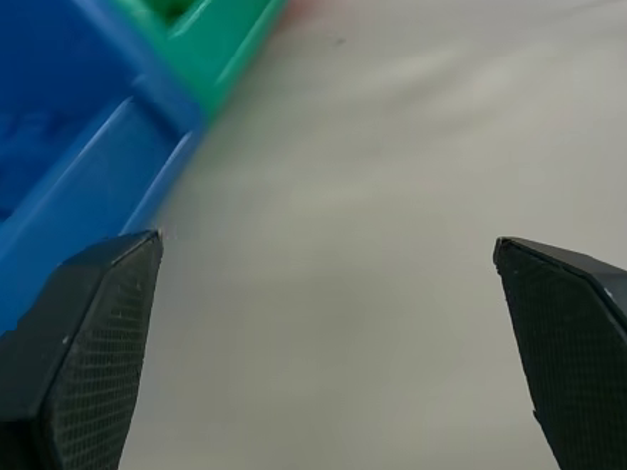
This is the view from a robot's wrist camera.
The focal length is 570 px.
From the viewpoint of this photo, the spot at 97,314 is 6.9 cm away.
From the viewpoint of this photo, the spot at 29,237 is 12.8 cm away.
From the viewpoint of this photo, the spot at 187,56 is 18.8 cm away.
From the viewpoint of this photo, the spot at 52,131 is 18.7 cm away.
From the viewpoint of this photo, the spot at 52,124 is 18.8 cm away.
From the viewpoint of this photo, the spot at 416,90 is 25.5 cm away.
